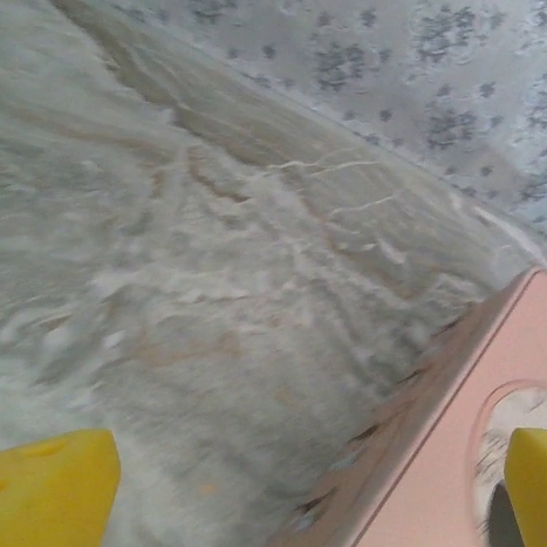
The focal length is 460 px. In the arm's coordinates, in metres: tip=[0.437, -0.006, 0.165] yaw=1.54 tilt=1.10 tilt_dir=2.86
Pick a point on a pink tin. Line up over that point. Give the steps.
Pink tin: at (411, 492)
Going straight down, the gripper lands at: (168, 528)
Gap right in the picture ≈ 0.071 m
Gap up in the picture ≈ 0.007 m
Picture right, in the arm's axes = (cos(yaw), sin(yaw)) = (cos(1.54), sin(1.54)) = (0.031, 1.000)
Picture up, in the arm's axes = (-sin(yaw), cos(yaw)) = (-1.000, 0.031)
Move = gap right × picture right + gap up × picture up = 0.071 × (0.031, 1.000) + 0.007 × (-1.000, 0.031) = (-0.005, 0.071) m
Target = tip + move = (0.437, -0.006) + (-0.005, 0.071) = (0.432, 0.065) m
Length of the move = √((-0.005)² + 0.071²) = 0.071 m
Already lined up (within 0.02 m)? 0.071 ≥ 0.02, so no
